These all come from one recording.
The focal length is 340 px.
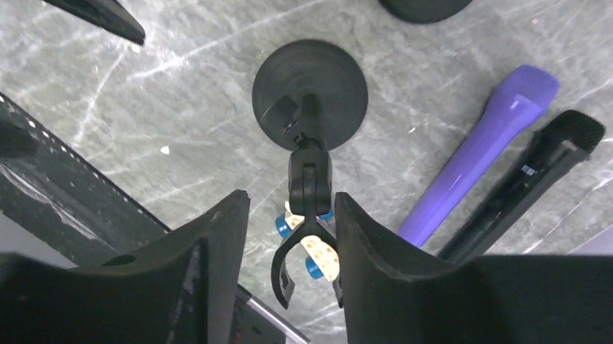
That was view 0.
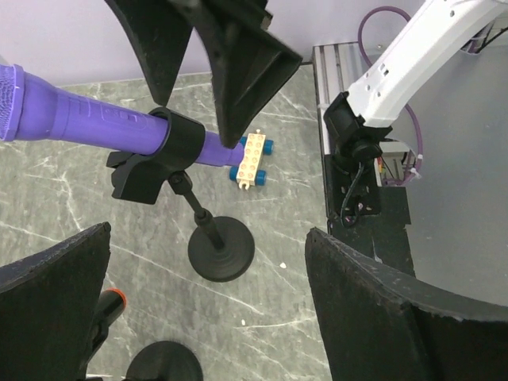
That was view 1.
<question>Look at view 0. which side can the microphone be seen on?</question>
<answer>right</answer>
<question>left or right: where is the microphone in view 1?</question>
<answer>left</answer>
